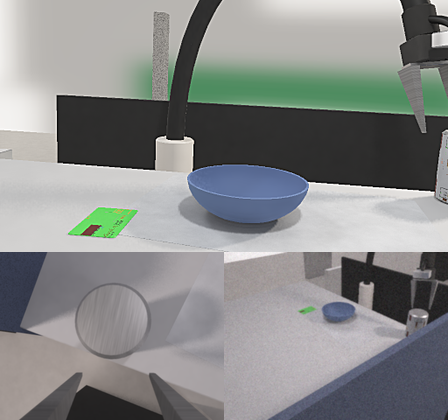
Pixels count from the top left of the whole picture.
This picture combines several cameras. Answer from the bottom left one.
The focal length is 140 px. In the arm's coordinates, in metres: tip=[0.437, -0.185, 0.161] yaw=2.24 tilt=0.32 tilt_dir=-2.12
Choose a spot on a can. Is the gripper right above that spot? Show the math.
Can: at (113, 320)
Going straight down, the gripper lands at: (123, 363)
Error right in the image ≈ -0.003 m
Error up in the image ≈ 0.049 m
Image right, in the arm's axes = (cos(yaw), sin(yaw)) = (cos(2.24), sin(2.24)) = (-0.620, 0.784)
Image up, in the arm's axes = (-sin(yaw), cos(yaw)) = (-0.784, -0.620)
Move = error right · image right + error up · image up = -0.003 · (-0.620, 0.784) + 0.049 · (-0.784, -0.620) = (-0.037, -0.033) m
Target = tip + move = (0.437, -0.185) + (-0.037, -0.033) = (0.400, -0.218) m
Length of the move = √((-0.037)² + (-0.033)²) = 0.050 m
Lined up (within 0.02 m)? 0.050 ≥ 0.02, so no
